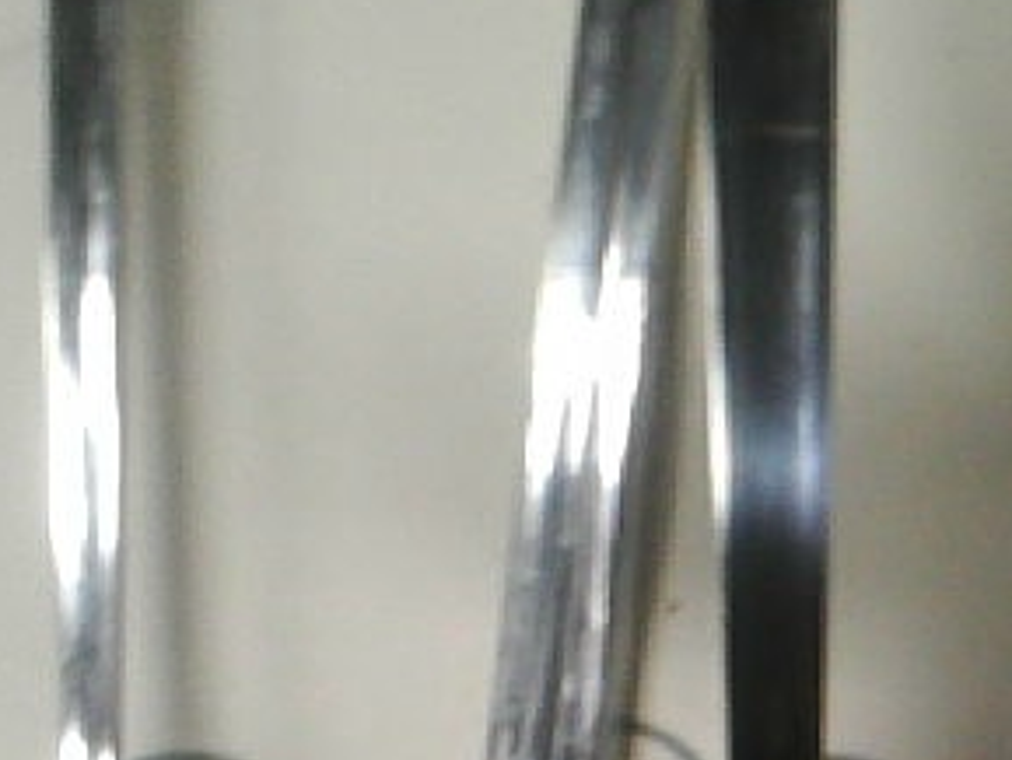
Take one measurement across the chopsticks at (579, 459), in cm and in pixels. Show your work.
Physical span ~ 1.4 cm
Edge pixels: (524, 453), (670, 470)
Apparent span = sqrt((670 - 524)**2 + (470 - 453)**2) = 147 px
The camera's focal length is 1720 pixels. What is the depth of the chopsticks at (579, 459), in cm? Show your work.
Distance = focal length * physical span / apparent span = 1720 * 1.4 / 147 = 16.4 cm
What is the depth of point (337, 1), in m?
0.149
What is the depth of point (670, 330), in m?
0.149
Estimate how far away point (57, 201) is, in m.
0.161
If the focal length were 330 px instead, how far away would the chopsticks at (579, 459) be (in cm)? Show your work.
Distance = focal length * physical span / apparent span = 330 * 1.4 / 147 = 3.1 cm
